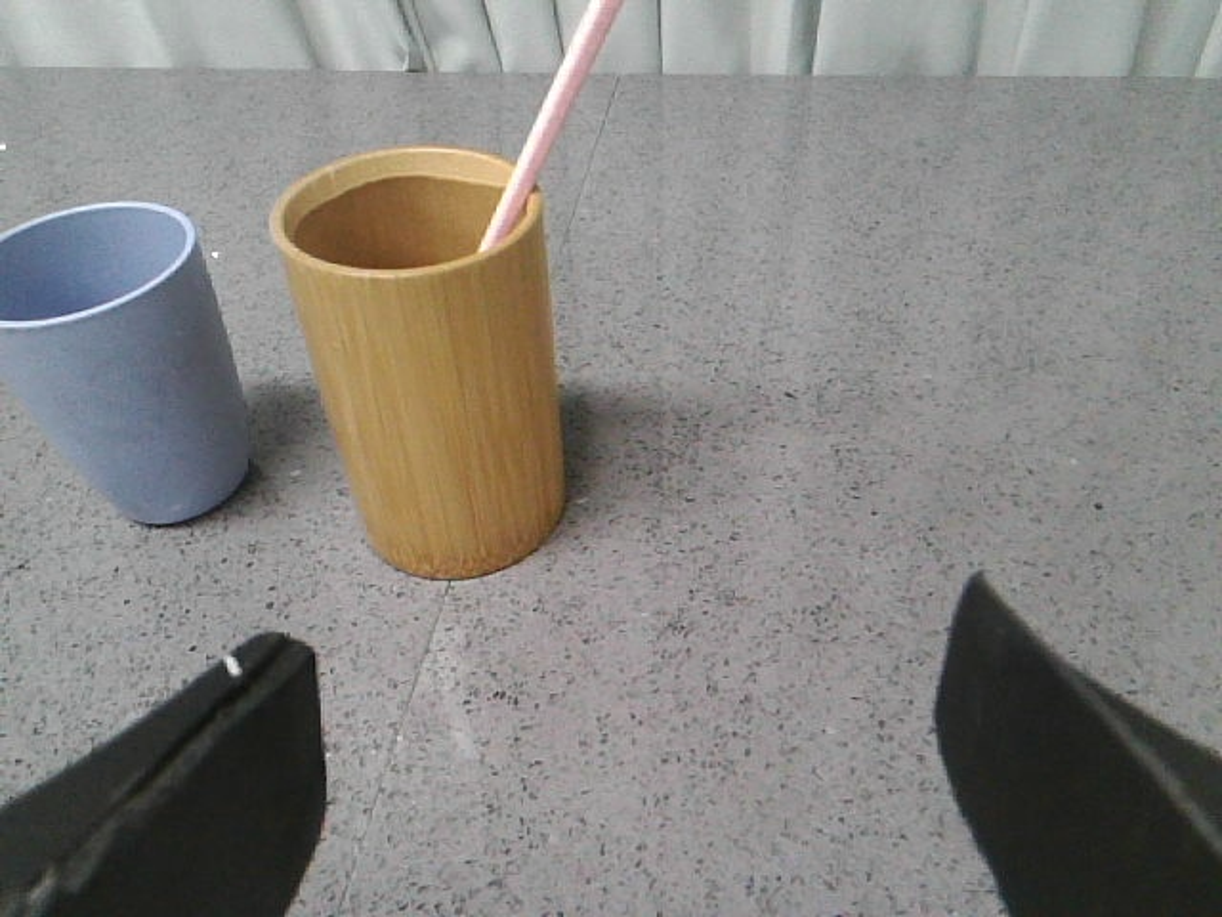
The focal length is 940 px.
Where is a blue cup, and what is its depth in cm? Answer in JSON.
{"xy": [117, 358], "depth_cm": 30.8}
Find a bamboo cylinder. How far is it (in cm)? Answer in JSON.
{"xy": [430, 344], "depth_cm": 27.6}
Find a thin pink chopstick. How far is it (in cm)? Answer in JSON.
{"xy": [554, 104], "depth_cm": 28.0}
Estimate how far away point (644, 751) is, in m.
0.291
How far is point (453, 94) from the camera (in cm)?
67.9
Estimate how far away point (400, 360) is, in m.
0.278
